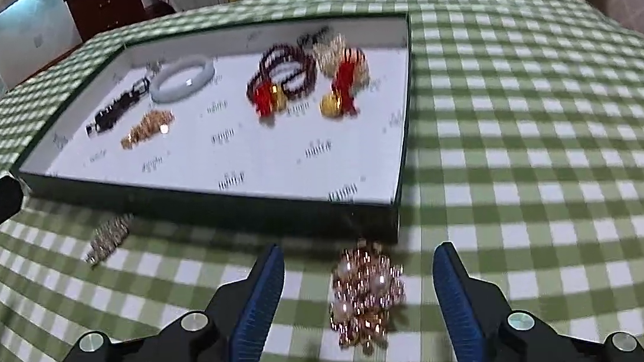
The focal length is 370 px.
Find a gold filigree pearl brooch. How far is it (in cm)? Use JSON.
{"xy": [367, 282], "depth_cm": 15.1}
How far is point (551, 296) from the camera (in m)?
0.149
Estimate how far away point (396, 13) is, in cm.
30.0
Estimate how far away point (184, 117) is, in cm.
27.8
